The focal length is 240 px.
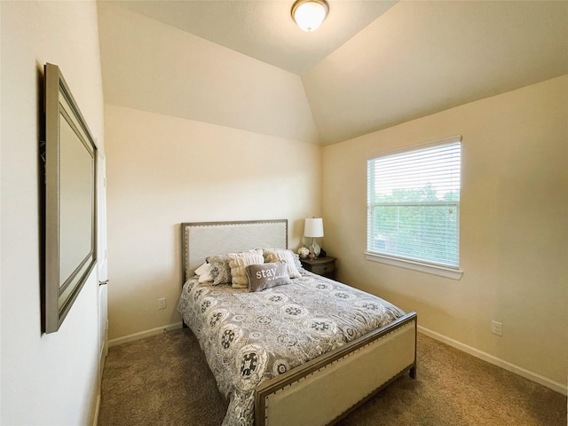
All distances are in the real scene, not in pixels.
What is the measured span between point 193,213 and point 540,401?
141 inches

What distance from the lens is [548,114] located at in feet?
6.40

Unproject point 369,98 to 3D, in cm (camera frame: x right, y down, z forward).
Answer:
(101, -135, 281)

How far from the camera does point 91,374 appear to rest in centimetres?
147

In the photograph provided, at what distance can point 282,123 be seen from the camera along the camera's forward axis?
11.3 ft

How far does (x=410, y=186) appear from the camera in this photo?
2.88 meters

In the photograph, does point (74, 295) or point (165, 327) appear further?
point (165, 327)

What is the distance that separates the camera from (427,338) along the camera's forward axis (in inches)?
106

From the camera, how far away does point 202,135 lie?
9.87 feet

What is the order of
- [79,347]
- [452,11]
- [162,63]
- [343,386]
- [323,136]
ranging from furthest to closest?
[323,136] > [162,63] > [452,11] > [343,386] > [79,347]

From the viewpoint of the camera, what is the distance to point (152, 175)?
2.71 metres

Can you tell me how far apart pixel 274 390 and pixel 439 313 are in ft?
7.44

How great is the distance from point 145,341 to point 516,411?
3.33 metres

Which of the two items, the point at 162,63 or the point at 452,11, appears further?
the point at 162,63

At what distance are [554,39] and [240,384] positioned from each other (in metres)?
3.18

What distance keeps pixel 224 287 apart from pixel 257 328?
948 millimetres

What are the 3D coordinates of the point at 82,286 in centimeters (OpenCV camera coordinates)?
(-94, 34, 112)

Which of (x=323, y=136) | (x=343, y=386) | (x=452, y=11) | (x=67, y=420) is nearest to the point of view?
(x=67, y=420)

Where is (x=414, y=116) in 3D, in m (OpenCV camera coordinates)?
(1.51, -1.12, 2.77)

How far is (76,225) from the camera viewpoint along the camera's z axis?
3.43 ft

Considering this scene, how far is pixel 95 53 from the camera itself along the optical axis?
6.13 feet

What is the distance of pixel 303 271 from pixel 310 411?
175 centimetres

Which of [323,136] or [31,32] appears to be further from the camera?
[323,136]
